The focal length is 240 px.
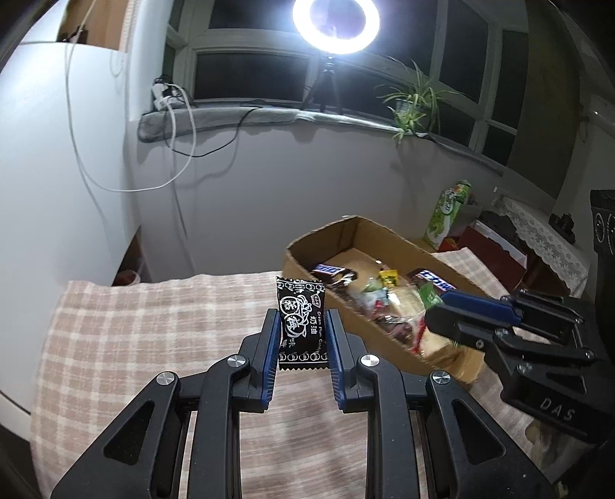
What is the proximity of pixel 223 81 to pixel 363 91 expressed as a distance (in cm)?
83.2

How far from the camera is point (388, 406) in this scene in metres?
0.06

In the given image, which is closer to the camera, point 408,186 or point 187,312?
point 187,312

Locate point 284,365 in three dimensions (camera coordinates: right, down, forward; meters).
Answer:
(-0.009, 0.053, 0.106)

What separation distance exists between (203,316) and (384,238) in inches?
11.01

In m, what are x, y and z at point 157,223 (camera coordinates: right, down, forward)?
(-0.442, -0.098, 0.615)

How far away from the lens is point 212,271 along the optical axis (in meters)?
0.78

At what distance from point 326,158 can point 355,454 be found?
26.43 inches

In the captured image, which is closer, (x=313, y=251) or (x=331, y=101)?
(x=313, y=251)

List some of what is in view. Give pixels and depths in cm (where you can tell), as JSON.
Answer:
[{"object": "lit ring light", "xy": [335, 25]}, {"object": "spider plant", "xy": [413, 103], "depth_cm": 55.3}, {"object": "black plum candy wrapper", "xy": [301, 322], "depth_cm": 11.5}, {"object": "worktop", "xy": [127, 338], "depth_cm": 20.4}]

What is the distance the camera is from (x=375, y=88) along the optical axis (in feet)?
3.83

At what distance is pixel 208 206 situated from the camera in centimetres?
63.7

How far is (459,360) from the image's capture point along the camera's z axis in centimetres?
22.1

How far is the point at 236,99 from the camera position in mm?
1073

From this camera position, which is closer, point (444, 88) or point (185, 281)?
point (185, 281)

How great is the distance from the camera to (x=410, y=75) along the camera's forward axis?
1.11 meters

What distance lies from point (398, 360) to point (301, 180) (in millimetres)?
577

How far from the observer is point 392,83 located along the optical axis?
1.15 meters
